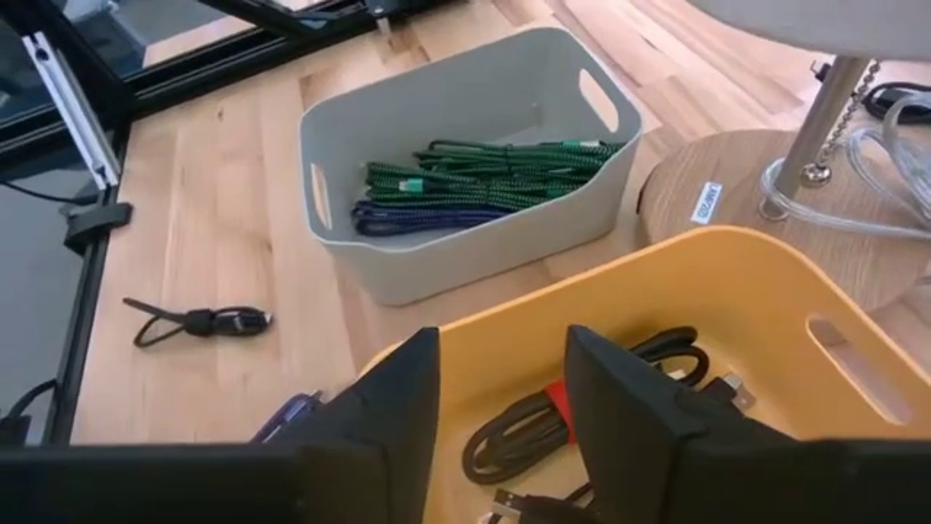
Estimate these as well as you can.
[request] Follow the gripper's pointing line: does it get within 40 mm of the grey bin at (499, 93)? (yes/no)
[reply] No
[request] Tell me the horizontal and vertical moves to align the end effector with the white lamp shade. A rough figure will do. Tell me briefly.
[reply] Jog 90 mm to the right and 70 mm up.
[request] Figure out whether the yellow bin at (722, 281) lies left or right of the hand. Tell me briefly.
[reply] Easy: right.
[request] What is the depth gap between the gripper fingertips and the yellow bin at (722, 281), along the approach direction only? A rough figure will do. Tell me briefly.
[reply] 111 mm from the fingertips.
[request] how far do I still have to push forward to be even with the white lamp shade
A rough figure will do. Tell me briefly.
[reply] 37 mm forward.
[request] Project the fingertip-to-grey bin at (499, 93) vector onto the approach axis: how long is it? A rough figure will do. Tell me briefly.
[reply] I'd say 278 mm.
